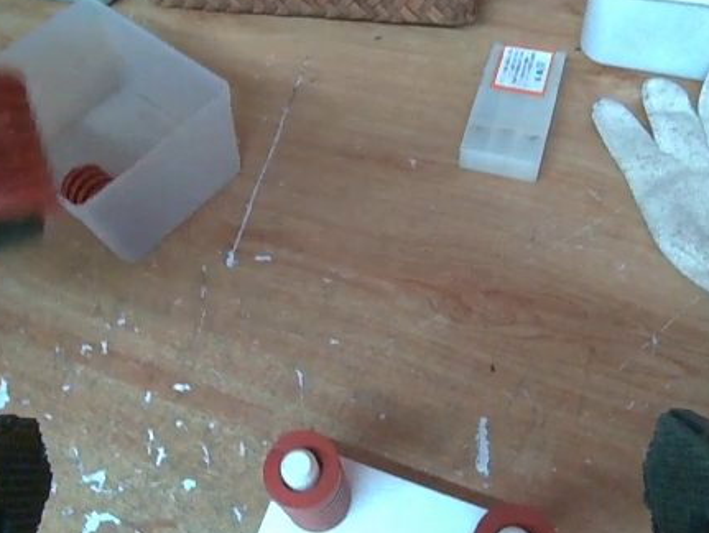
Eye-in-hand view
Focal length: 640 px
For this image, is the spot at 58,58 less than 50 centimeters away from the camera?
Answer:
Yes
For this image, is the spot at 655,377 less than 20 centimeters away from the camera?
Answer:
No
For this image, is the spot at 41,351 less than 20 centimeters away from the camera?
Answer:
No
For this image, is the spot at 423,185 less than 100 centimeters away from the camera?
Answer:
Yes
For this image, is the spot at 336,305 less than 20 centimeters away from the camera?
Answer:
No
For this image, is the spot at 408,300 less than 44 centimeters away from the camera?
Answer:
Yes
